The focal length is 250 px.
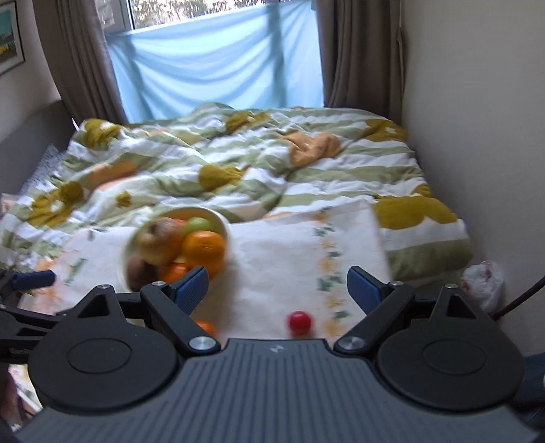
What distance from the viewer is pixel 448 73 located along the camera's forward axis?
656 millimetres

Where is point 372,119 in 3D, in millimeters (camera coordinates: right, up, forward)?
(434, 405, 1036)

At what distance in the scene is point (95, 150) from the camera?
95.0cm

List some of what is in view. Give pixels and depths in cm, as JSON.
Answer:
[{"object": "red fruit", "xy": [300, 322], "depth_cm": 27.3}, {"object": "bowl", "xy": [225, 225], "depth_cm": 38.2}, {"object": "white plastic bag", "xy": [484, 283], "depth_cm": 51.2}]

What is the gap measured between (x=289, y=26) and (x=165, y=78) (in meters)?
0.80

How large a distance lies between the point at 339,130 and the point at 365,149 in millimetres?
137

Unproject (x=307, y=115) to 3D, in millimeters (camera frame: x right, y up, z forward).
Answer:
(151, 442, 1138)

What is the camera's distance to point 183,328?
0.206 feet

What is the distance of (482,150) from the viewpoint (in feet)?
1.85

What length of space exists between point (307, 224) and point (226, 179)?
425 millimetres

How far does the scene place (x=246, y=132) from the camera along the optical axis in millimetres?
1062

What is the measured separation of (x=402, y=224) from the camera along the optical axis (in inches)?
20.12

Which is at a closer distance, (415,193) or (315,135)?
(415,193)

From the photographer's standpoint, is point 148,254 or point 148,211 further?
point 148,211

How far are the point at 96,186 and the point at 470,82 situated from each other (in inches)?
56.01

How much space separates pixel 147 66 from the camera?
124.7 centimetres

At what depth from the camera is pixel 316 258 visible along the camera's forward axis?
14.23 inches

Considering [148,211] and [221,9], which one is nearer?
[148,211]
